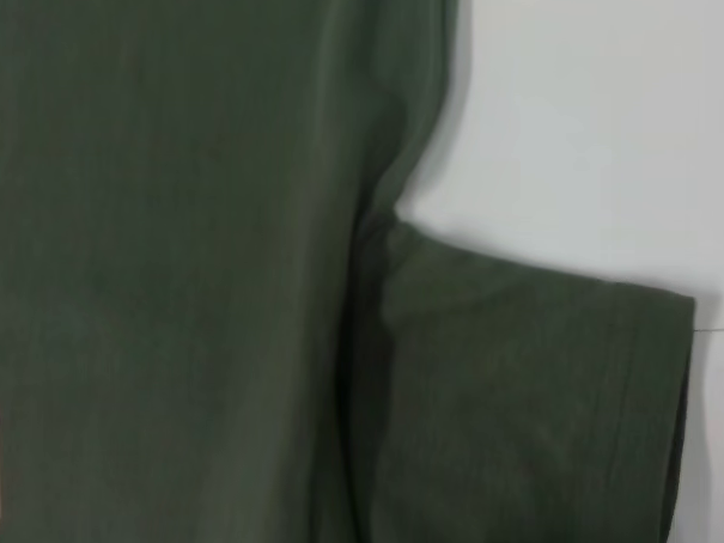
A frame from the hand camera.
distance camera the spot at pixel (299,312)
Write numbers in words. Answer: twenty-one centimetres
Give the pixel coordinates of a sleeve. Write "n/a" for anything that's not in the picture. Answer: (523,400)
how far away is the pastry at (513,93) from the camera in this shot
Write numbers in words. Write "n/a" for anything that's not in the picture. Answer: n/a
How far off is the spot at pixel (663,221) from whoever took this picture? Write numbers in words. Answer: twenty-one centimetres
